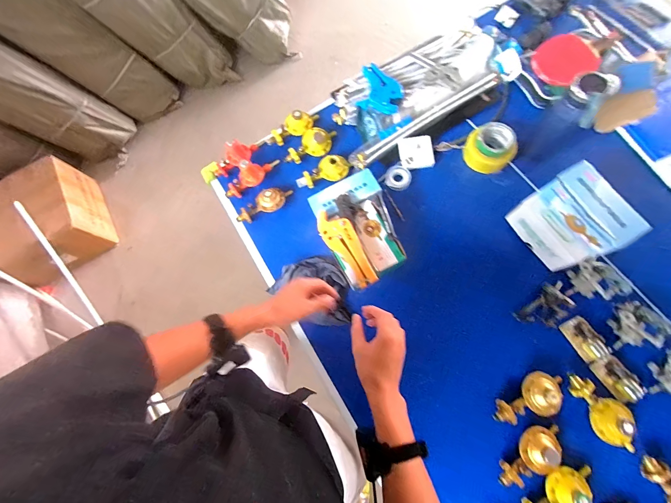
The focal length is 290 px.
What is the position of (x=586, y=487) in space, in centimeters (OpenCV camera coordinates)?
(47.8, 45.1, 55.0)

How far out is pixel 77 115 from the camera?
1447 mm

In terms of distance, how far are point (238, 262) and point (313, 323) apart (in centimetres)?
107.7

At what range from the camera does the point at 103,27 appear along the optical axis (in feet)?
4.199

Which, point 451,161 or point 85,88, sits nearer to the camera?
point 451,161

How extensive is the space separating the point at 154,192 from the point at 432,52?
1503 mm

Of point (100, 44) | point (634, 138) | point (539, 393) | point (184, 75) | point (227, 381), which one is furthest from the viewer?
point (184, 75)

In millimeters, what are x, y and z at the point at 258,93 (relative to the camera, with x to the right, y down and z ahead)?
(-404, -829, 1508)

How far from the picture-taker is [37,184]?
54.55 inches

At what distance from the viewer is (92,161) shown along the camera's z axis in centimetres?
160.5

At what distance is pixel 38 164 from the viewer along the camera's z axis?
4.596 ft

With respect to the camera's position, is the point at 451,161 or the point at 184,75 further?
the point at 184,75

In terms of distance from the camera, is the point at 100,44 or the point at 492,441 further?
the point at 100,44

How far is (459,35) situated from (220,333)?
1056mm

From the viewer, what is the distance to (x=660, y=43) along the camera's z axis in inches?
33.13

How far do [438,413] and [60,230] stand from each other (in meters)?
1.817

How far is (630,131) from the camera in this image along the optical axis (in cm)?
79.9

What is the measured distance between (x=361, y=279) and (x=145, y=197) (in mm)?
1503

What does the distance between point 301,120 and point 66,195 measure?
136.0 centimetres

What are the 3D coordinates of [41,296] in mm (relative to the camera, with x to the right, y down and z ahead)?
(-1519, 234, 1491)

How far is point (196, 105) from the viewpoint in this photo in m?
1.653

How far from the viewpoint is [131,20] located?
1320 millimetres

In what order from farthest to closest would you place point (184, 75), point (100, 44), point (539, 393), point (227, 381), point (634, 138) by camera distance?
point (184, 75) → point (100, 44) → point (634, 138) → point (539, 393) → point (227, 381)
